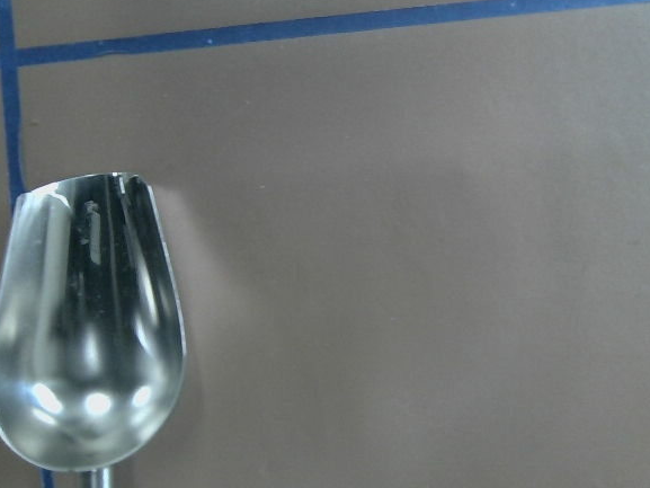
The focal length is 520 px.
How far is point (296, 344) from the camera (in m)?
0.29
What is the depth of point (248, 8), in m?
0.29
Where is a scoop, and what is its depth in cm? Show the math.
Location: (85, 371)
Endpoints: (67, 470), (118, 173)
Size in pixels = sqrt((118 - 67)**2 + (470 - 173)**2) = 301 px
Actual size ~ 15.8 cm
Distance = focal length * actual size / size in pixels = 520 * 15.8 / 301 = 27.3 cm
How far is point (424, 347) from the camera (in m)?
0.30
